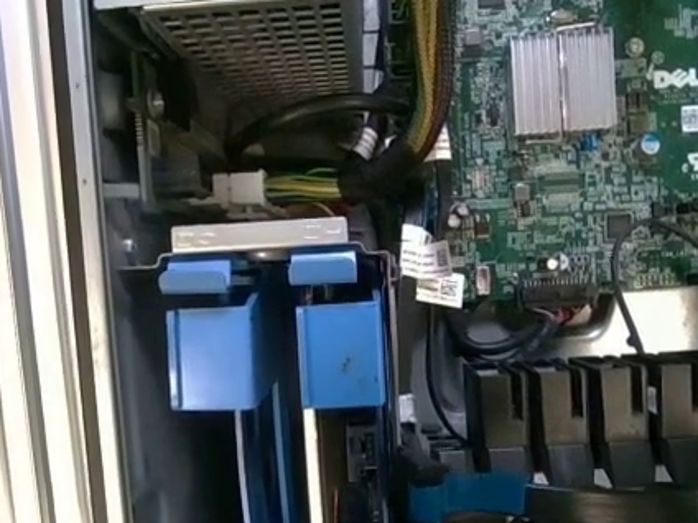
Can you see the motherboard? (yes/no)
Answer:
Yes.
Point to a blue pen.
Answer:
I can't spot any blue pen.
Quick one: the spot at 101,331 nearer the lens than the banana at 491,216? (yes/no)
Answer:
I don't see any banana in this image.
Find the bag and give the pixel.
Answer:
No bag in view, so I can't say.
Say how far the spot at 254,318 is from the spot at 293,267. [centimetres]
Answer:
Around 1.9 cm.
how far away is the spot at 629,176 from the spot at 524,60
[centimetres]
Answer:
Around 7.1 cm.
